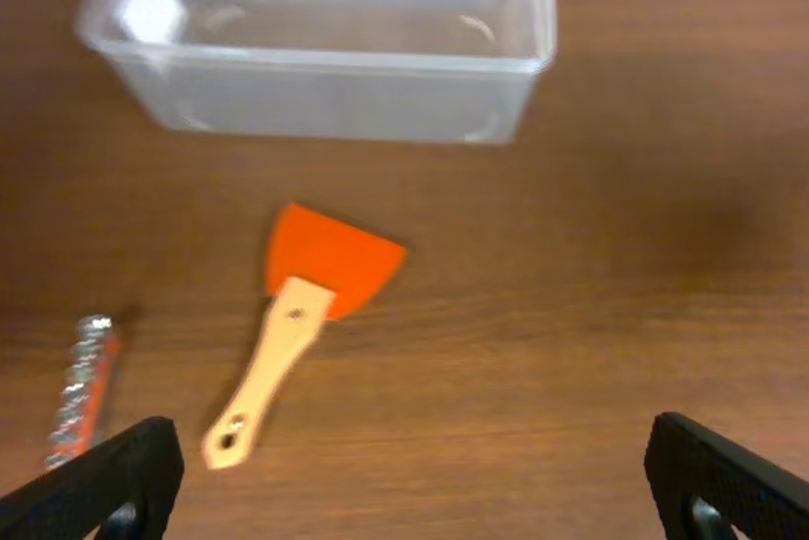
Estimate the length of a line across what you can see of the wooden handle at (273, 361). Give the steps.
Real size ≈ 12.6 cm
Endpoints: (220, 468), (312, 283)
Apparent size = √((312 - 220)² + (468 - 283)²) = 207 px
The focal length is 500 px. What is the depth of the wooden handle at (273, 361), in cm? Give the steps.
Depth = focal length × real size / apparent size = 500 × 12.6 / 207 = 30.4 cm
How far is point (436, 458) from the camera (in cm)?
31.2
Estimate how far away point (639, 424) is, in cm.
32.2
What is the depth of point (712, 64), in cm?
46.2
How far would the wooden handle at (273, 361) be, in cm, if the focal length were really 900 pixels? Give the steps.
Depth = focal length × real size / apparent size = 900 × 12.6 / 207 = 54.8 cm
